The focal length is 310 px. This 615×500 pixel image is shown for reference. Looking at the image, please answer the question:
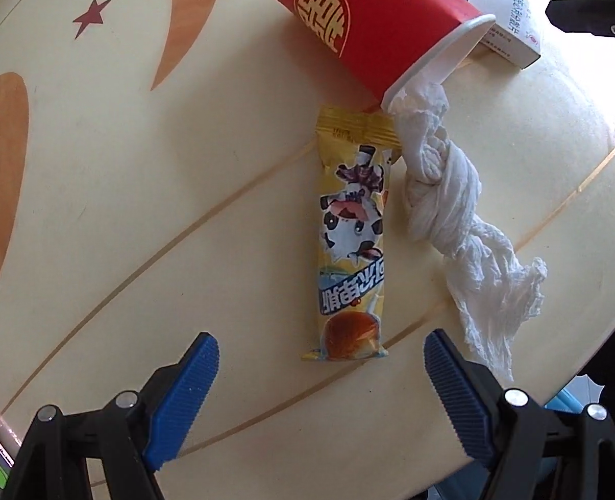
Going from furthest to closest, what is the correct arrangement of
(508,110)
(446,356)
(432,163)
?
1. (508,110)
2. (432,163)
3. (446,356)

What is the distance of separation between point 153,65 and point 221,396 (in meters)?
0.185

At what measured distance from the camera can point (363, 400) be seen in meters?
0.148

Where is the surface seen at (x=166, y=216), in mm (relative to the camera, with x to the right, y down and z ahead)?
(-70, -17, 144)

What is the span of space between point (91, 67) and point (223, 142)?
0.386 ft

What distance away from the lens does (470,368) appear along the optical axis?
0.269ft

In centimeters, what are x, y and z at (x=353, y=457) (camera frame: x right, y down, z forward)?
(2.5, 12.0, 15.1)

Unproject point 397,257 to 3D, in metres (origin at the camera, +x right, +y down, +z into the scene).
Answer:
(0.042, 0.003, 0.142)

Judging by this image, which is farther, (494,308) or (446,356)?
(494,308)

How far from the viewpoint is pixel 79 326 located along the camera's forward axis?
0.150 metres

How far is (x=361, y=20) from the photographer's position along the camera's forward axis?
8.7 cm

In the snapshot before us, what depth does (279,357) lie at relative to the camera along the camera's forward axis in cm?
14.7

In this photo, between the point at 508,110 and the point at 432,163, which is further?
the point at 508,110

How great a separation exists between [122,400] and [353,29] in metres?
0.138

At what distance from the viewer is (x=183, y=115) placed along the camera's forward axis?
0.460 feet

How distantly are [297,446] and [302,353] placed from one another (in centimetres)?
6.0

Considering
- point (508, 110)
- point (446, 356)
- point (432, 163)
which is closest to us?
point (446, 356)

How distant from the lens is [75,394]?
6.07 inches

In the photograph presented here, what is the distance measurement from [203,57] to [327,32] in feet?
0.247

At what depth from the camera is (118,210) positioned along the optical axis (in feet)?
0.474

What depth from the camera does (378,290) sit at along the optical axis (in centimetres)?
12.2

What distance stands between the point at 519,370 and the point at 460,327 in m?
0.056
